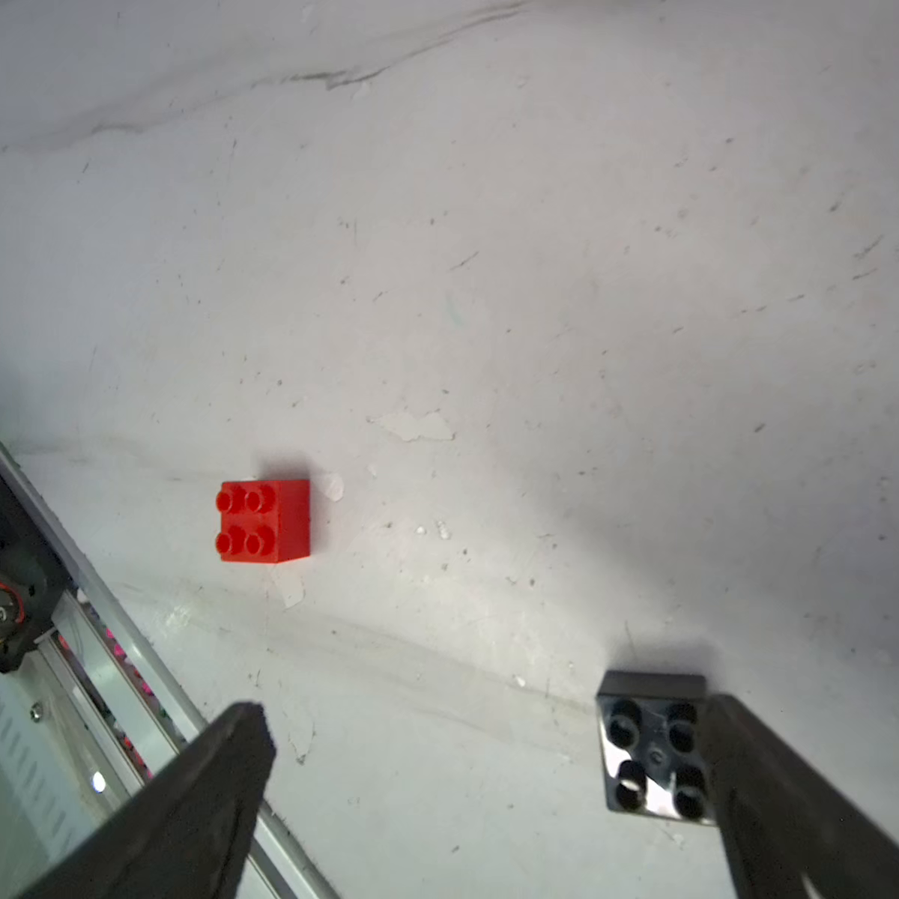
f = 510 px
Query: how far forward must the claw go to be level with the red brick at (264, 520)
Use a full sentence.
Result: Measured along the approach axis, the fingertips are short of the red brick at (264, 520) by 10.9 cm.
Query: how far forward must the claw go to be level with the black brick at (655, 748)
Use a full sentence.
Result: Measured along the approach axis, the fingertips are short of the black brick at (655, 748) by 3.1 cm.
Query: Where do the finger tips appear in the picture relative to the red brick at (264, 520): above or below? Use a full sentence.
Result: In the picture, the finger tips are below the red brick at (264, 520).
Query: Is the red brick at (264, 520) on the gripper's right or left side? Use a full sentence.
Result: Measured against the claw, the red brick at (264, 520) lies left.
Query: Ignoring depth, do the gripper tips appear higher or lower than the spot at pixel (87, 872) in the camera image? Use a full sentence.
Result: The gripper tips are higher in the camera image.
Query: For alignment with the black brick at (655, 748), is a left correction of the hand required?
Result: No
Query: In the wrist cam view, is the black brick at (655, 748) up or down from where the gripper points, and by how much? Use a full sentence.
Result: Relative to where the jaws point in the wrist view, the black brick at (655, 748) is 5.1 cm down.
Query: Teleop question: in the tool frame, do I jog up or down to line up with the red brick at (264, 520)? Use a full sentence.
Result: For pointing at the red brick at (264, 520), the required vertical shift in the gripper's frame is down.
